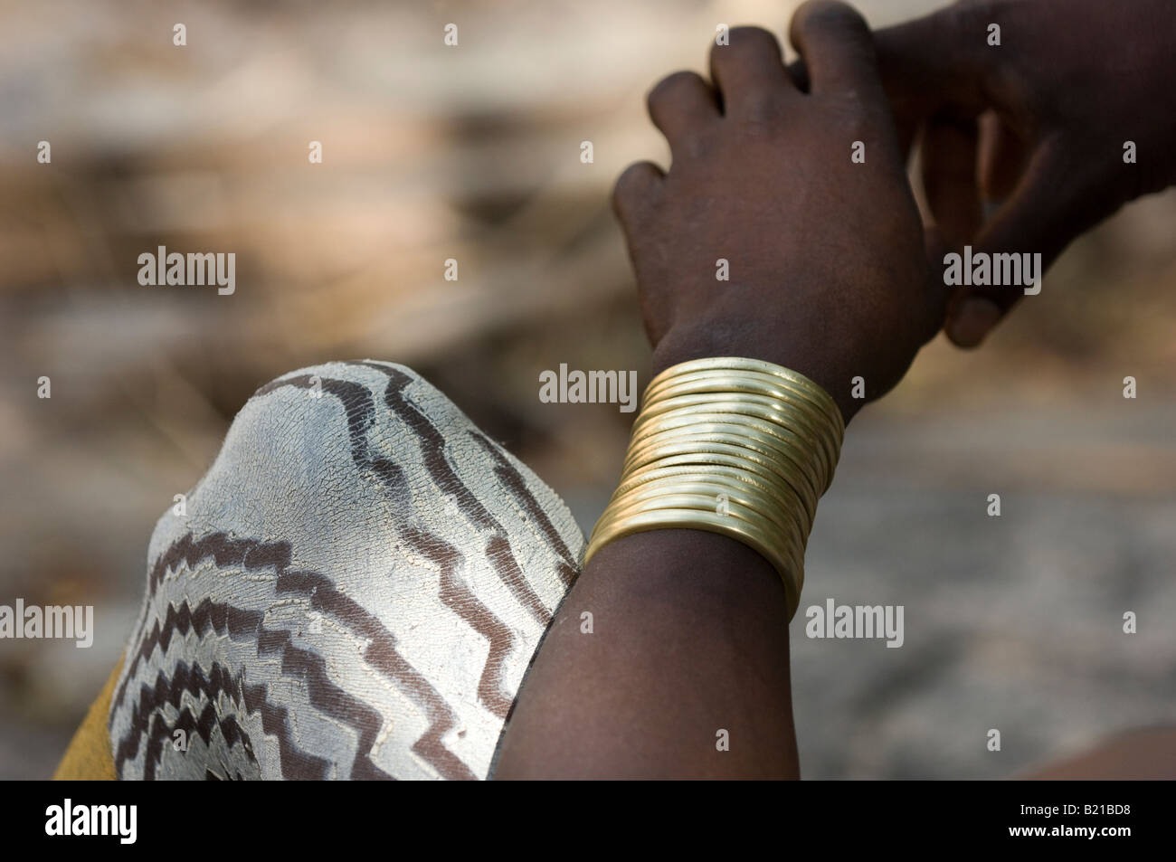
the gold-colored bracelet near <730, 460> width, estimated:
2.4 inches
the gold-colored bracelet near <730, 460> distance from lens:
17.7 inches
